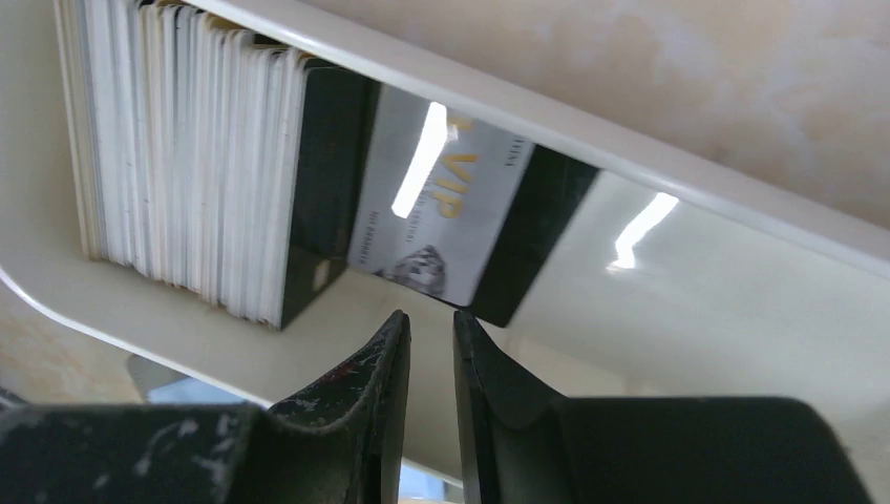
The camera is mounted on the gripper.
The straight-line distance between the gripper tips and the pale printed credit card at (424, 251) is 4.1 centimetres.
